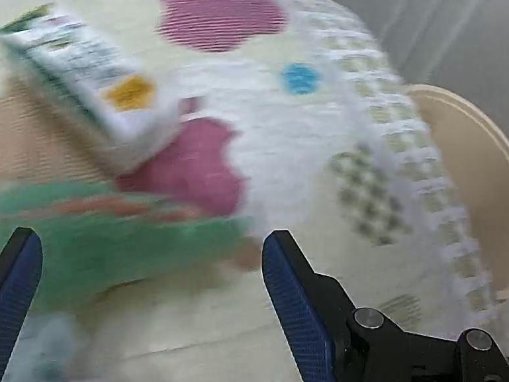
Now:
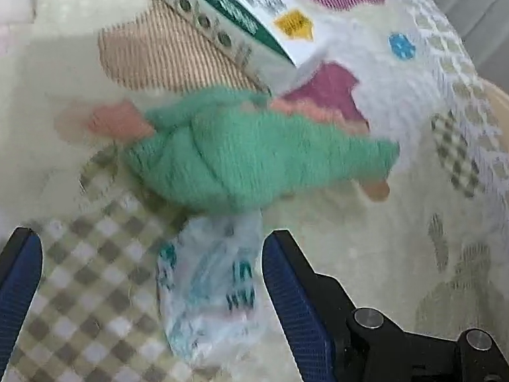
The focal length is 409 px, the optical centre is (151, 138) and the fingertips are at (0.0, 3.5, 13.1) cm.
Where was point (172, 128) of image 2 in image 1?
out of view
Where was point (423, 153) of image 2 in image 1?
[319, 205]
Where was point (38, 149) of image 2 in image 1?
out of view
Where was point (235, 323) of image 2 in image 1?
out of view
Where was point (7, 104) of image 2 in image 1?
out of view
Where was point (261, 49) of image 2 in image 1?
[87, 129]
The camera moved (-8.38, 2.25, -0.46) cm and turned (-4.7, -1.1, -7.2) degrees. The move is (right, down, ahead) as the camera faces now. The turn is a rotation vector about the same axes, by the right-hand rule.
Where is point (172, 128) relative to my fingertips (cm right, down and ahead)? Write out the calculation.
Match in image 1: out of view, so can't triangulate
Estimated depth ≈ 17.3 cm
Right of the camera = (x - centre x) * depth / focal length = (172 - 151) * 17.3 / 409 = 0.9 cm
Down from the camera = (y - centre y) * depth / focal length = (128 - 138) * 17.3 / 409 = -0.4 cm
From the fingertips = (right, down, depth) - fingertips = (0.9, -0.4, 17.3) - (0.0, 3.5, 13.1) = (0.9, -3.9, 4.2) cm
Between the fingers? no
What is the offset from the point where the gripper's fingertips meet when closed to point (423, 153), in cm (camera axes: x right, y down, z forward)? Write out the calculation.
Match in image 1: (319, 205)
Lens distortion: too large to triangulate
Estimated depth ≈ 23.1 cm
Right of the camera ≈ 18.3 cm
Down from the camera ≈ 1.0 cm
From the fingertips = (right, down, depth) - fingertips = (18.3, 1.0, 23.1) - (0.0, 3.5, 13.1) = (18.3, -2.5, 10.0) cm
Between the fingers? no
